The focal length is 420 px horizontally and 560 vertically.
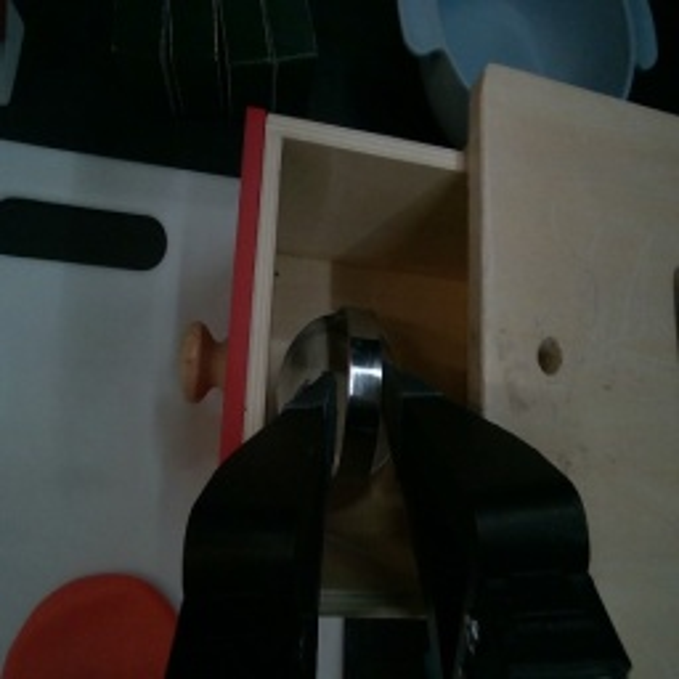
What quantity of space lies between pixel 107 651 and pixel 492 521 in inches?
8.16

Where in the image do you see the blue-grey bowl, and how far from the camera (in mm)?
(529, 33), 254 mm

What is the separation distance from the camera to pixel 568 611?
2.63 inches

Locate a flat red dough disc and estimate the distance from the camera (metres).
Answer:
(107, 632), 0.199 metres

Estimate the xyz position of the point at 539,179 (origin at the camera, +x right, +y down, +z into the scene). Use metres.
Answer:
(0.059, -0.035, 0.121)

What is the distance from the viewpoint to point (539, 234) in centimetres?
11.8

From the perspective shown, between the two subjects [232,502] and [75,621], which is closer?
[232,502]

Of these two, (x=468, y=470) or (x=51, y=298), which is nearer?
(x=468, y=470)

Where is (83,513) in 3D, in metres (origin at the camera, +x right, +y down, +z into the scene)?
(-0.125, 0.064, 0.203)

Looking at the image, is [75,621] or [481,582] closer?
[481,582]

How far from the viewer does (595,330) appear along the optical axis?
116 mm

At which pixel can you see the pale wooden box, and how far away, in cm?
(571, 240), 11.9 cm

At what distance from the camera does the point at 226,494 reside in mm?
77

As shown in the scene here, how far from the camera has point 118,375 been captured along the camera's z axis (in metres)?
0.216

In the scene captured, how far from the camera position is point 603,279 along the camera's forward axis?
0.119 metres

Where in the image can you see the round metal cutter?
(340, 362)

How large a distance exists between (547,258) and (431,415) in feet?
0.163

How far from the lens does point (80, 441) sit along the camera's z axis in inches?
8.17

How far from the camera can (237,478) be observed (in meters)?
0.082

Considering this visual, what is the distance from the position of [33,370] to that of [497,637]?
0.231 metres

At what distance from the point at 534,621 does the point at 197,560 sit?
2.20 inches

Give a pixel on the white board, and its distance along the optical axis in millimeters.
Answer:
(107, 399), 213 millimeters
